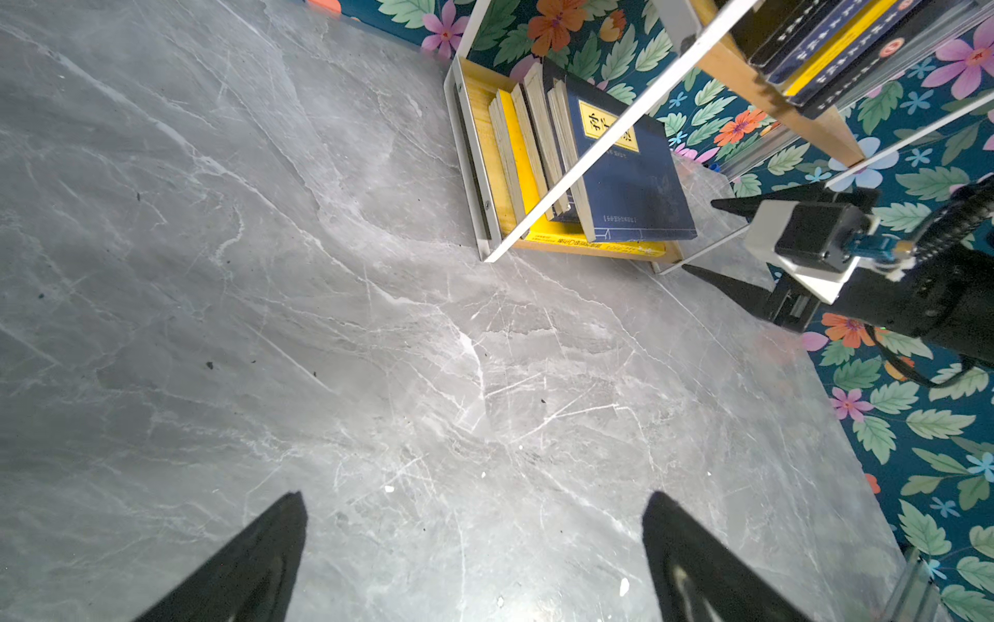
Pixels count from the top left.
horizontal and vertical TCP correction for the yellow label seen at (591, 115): right 11cm, up 10cm
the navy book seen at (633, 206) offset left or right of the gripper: right 16cm
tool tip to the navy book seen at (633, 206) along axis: 28cm
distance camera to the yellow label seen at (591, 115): 31cm
